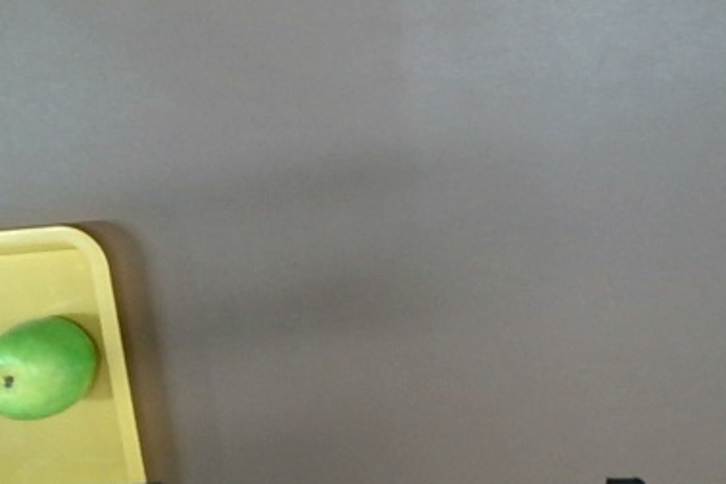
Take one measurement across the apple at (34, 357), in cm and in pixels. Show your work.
Real span ≈ 7.6 cm
Edges: (23, 323), (53, 414)
Apparent span = sqrt((53 - 23)^2 + (414 - 323)^2) = 96 px
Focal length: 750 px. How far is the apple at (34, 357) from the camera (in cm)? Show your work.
Distance = focal length * real span / apparent span = 750 * 7.6 / 96 = 59.4 cm
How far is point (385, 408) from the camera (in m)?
0.63
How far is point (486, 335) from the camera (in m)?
0.61
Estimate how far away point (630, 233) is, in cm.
59.4
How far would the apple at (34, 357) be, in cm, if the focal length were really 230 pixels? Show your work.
Distance = focal length * real span / apparent span = 230 * 7.6 / 96 = 18.2 cm
